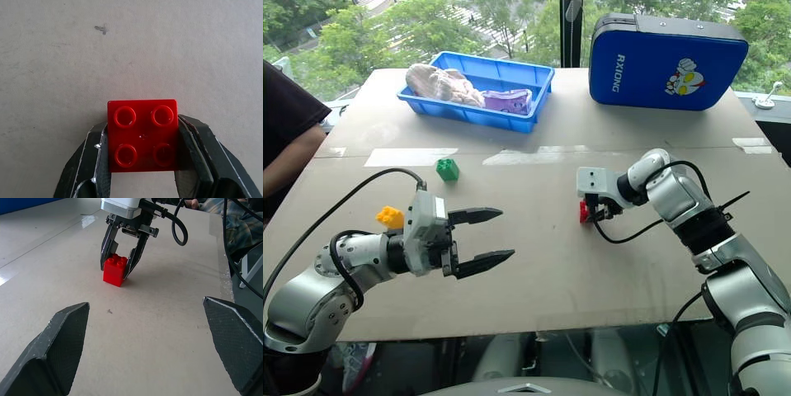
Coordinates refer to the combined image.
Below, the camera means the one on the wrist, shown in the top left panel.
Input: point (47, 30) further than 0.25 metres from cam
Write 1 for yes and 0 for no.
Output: 0
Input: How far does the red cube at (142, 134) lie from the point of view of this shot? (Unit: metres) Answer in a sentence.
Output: From the viewpoint of this photo, the red cube at (142, 134) is 0.079 metres away.
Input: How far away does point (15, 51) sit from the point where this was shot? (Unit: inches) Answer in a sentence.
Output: In this image, the depth of point (15, 51) is roughly 4.3 inches.
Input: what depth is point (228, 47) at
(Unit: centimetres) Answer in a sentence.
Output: Seen from the camera, point (228, 47) lies at a depth of 12.9 centimetres.
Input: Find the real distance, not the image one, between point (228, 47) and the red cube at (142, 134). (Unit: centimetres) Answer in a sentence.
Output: The Euclidean distance from point (228, 47) to the red cube at (142, 134) measures 9.6 centimetres.
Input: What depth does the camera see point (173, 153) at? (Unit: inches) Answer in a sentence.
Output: The camera sees point (173, 153) at a depth of 3.1 inches.
